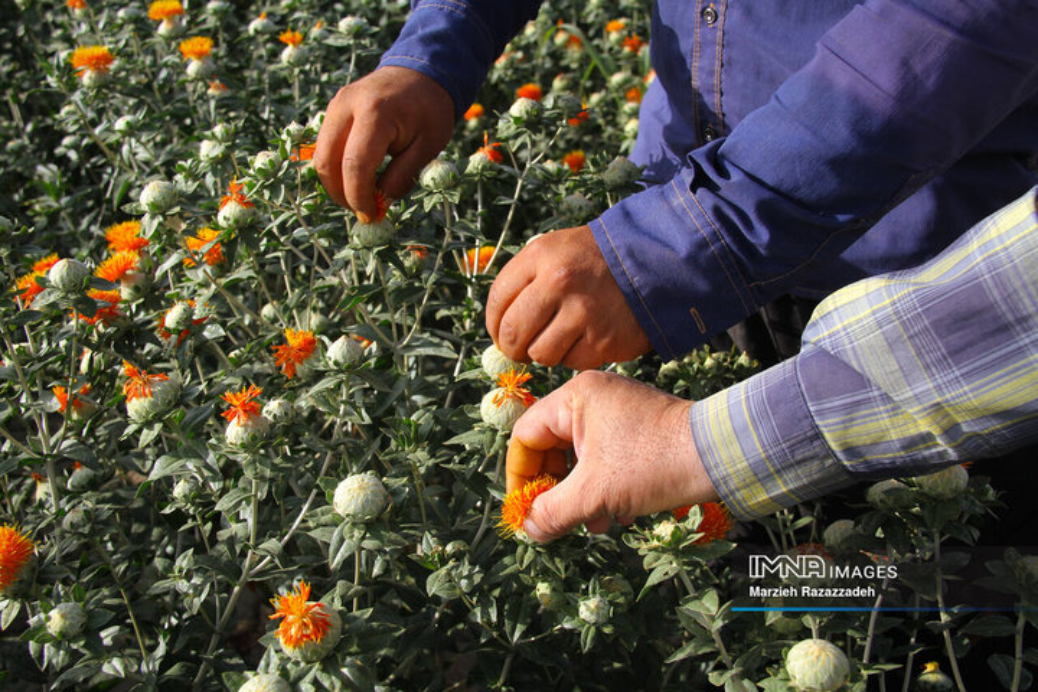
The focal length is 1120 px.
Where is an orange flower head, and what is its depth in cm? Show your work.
Location: (300, 617)
Edges: (289, 594), (310, 640)
Size in pixels = sqrt((310 - 289)^2 + (640 - 594)^2) = 51 px
Real size ≈ 3.2 cm
Depth = focal length * real size / size in pixels = 1120 * 3.2 / 51 = 70.3 cm
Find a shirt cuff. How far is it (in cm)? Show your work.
Location: (672, 265)
Edges: (635, 195), (710, 336)
Size in pixels = sqrt((710 - 635)^2 + (336 - 195)^2) = 160 px
Real size ≈ 10.5 cm
Depth = focal length * real size / size in pixels = 1120 * 10.5 / 160 = 73.5 cm
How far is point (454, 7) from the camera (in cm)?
98.1
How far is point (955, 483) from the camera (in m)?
0.748
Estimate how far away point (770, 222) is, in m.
0.716
